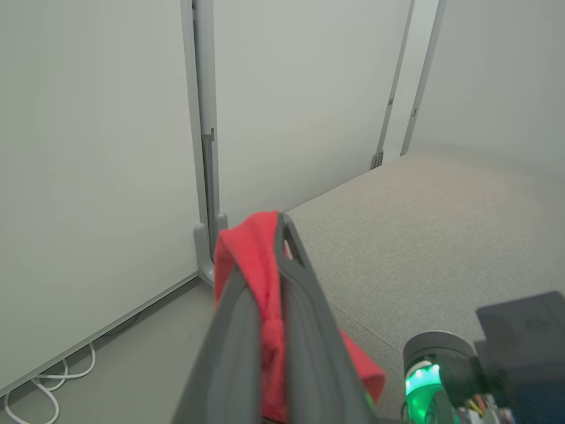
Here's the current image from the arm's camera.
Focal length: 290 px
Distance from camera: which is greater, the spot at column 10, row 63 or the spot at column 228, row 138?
spot at column 228, row 138
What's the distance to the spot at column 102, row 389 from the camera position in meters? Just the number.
0.650
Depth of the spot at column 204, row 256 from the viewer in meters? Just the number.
0.880
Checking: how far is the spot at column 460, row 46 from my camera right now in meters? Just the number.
1.123
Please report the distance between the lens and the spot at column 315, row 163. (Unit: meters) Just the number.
1.157
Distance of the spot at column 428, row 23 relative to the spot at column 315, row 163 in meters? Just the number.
0.766
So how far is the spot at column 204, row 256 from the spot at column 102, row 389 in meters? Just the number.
0.401
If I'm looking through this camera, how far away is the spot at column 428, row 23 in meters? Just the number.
1.161
